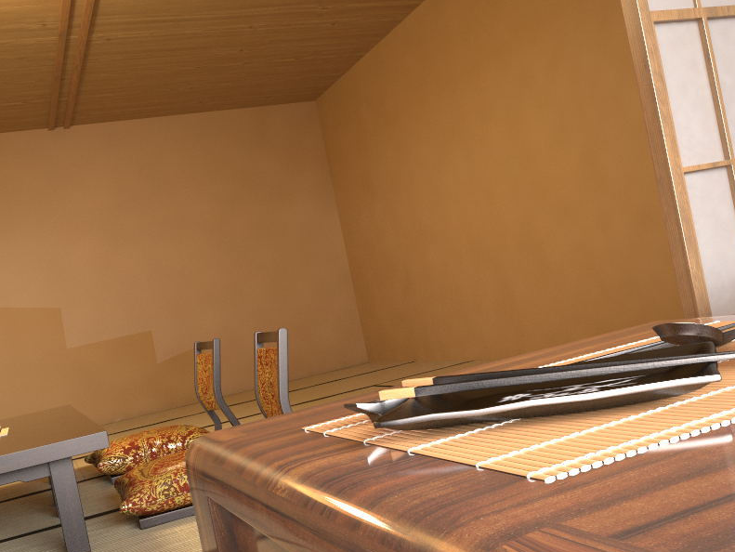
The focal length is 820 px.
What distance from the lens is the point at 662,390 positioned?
0.40m

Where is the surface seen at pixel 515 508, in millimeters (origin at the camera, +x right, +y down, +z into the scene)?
(52, 83, 291)

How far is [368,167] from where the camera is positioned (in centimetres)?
698

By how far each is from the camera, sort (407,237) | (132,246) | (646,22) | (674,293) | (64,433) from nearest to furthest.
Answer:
(646,22) → (64,433) → (674,293) → (407,237) → (132,246)

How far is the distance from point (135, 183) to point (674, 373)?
696cm

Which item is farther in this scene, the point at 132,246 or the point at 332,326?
the point at 332,326

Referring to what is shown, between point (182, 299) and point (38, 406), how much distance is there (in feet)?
4.80

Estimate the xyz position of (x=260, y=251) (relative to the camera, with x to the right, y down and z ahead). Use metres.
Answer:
(-0.96, -0.22, 7.41)

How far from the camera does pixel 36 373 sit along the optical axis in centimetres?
656

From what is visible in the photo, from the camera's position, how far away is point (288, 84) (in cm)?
703

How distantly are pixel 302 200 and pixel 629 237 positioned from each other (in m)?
3.88

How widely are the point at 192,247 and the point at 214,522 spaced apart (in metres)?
6.73

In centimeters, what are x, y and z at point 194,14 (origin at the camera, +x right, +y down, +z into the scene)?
(-106, -160, 508)

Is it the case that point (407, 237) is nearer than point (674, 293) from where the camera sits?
No

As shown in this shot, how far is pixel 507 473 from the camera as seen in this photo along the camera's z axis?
34 centimetres

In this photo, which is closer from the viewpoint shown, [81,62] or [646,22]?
[646,22]

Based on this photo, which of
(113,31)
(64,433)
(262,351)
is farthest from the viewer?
(113,31)

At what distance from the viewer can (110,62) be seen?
559cm

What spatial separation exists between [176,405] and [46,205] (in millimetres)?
1975

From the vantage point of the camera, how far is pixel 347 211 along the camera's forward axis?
754 centimetres

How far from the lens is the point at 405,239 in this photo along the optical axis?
658cm

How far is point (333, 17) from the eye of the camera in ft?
18.5

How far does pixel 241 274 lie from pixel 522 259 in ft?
9.80
